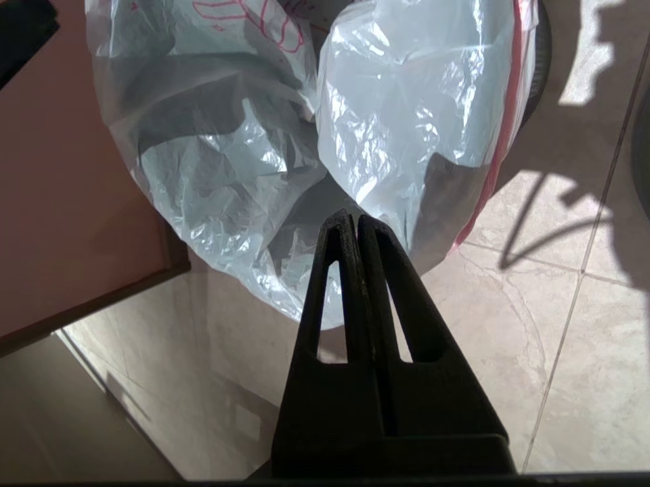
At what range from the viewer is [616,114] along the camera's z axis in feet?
1.175

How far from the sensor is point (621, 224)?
0.378 m

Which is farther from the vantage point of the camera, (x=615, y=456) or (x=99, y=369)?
(x=99, y=369)

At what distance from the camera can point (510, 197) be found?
428mm

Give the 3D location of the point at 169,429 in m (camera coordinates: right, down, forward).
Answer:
(-0.396, 0.472, 1.098)

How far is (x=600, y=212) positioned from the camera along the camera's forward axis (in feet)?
1.262

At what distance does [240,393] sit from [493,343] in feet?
1.741

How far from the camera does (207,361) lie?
87.7 cm

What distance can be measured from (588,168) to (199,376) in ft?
2.650

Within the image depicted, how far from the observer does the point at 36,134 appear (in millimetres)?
560

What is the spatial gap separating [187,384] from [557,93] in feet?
2.923

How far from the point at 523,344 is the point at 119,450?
1.183 meters

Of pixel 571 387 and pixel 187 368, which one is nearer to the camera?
pixel 571 387

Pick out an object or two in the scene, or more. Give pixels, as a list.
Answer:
- bin [538,61]

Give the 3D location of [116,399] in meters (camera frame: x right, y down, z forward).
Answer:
(-0.606, 0.452, 1.257)

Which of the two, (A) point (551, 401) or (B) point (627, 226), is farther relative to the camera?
(A) point (551, 401)

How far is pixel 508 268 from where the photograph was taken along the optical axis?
451 mm

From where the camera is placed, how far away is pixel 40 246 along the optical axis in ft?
1.975
